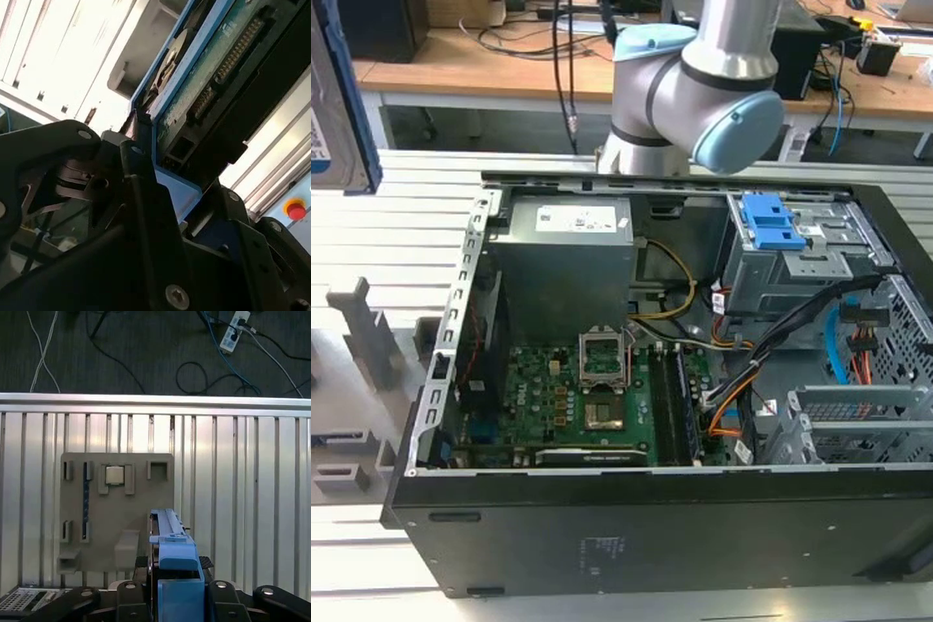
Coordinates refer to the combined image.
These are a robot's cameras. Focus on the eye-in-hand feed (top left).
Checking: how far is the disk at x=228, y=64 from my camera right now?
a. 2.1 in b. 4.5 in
b
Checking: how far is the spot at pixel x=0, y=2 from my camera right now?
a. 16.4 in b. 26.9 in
a
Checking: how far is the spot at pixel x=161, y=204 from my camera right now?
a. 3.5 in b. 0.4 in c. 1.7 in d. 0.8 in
a
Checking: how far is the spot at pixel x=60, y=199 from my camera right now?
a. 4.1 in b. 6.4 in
a
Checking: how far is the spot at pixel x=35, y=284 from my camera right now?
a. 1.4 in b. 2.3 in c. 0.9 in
b
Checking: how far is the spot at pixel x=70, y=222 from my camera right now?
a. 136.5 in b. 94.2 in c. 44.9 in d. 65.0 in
d
